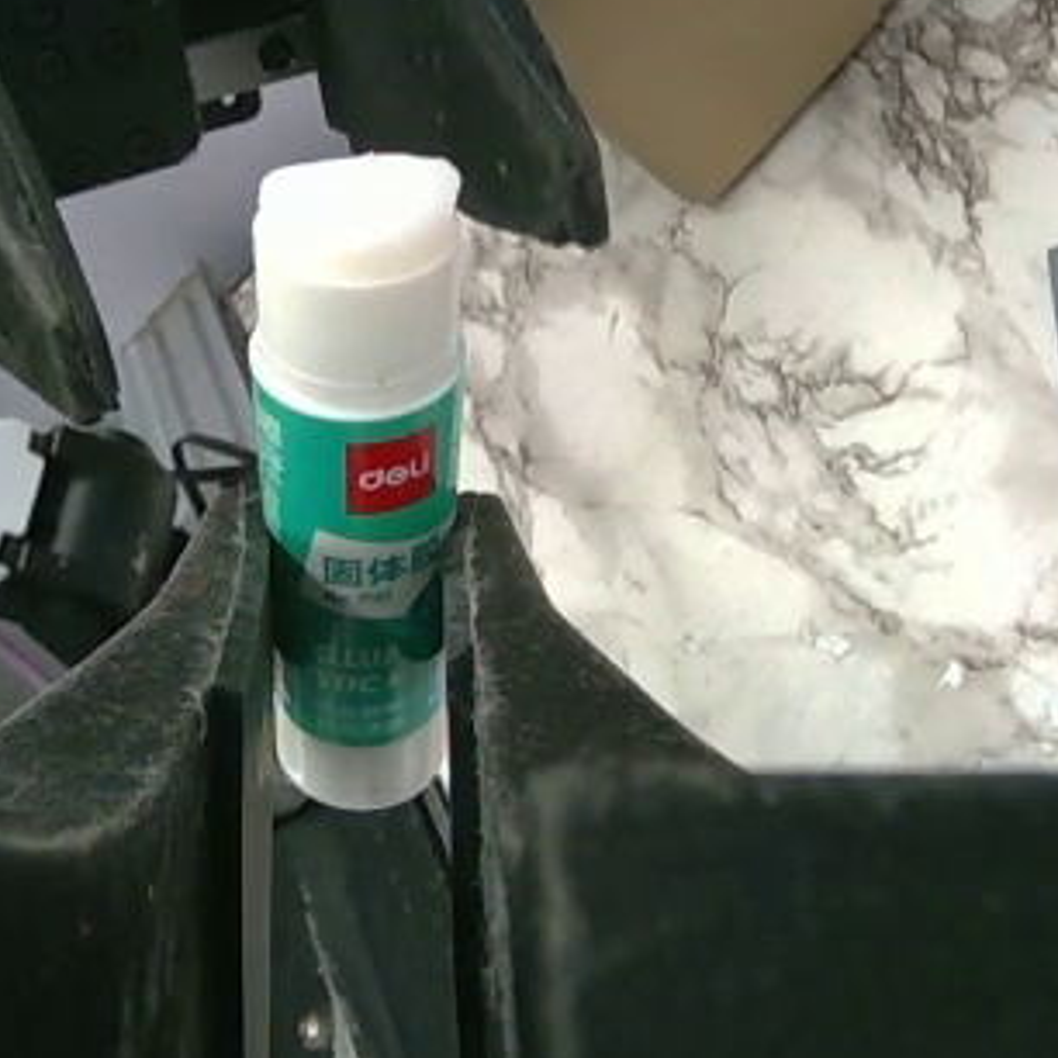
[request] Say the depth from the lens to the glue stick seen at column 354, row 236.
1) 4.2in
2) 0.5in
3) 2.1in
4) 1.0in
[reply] 1)
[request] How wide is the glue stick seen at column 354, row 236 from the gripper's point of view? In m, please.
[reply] 0.017m.
